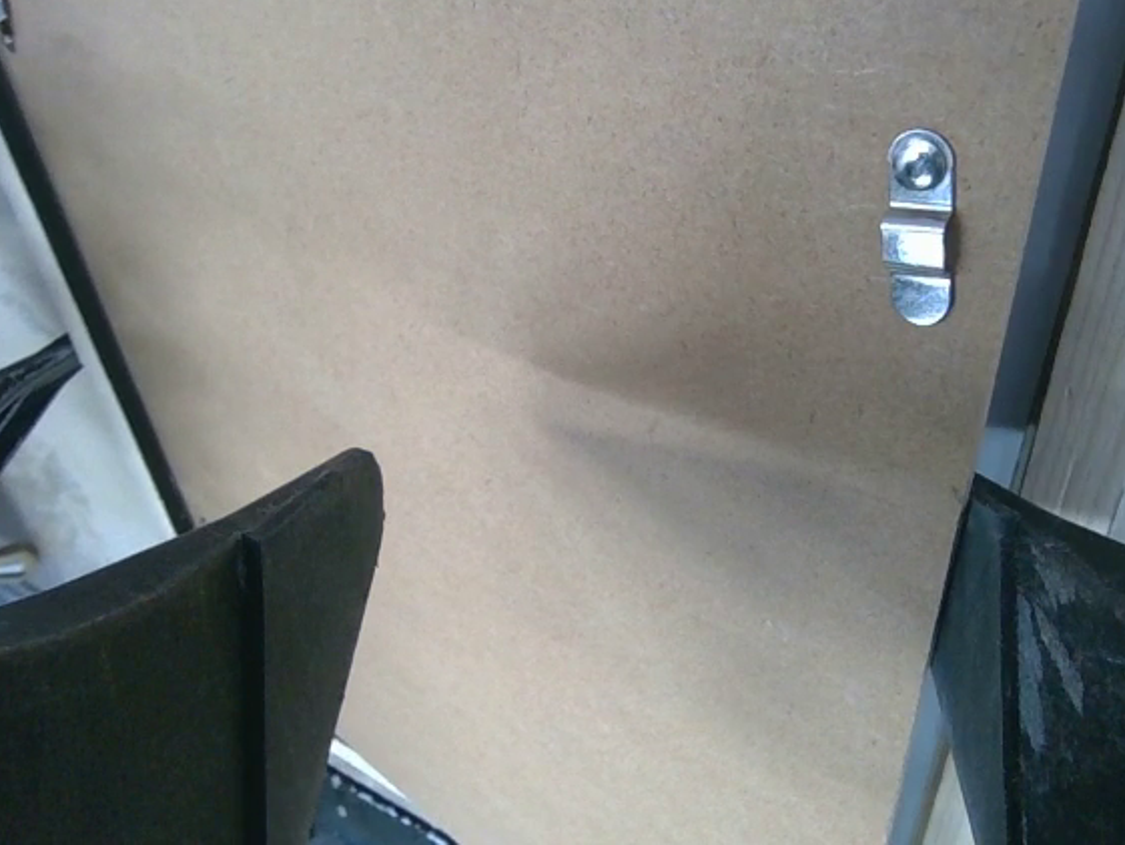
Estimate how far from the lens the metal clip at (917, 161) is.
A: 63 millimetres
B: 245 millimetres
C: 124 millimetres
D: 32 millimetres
C
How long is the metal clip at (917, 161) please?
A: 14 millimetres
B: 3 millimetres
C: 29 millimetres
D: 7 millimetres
C
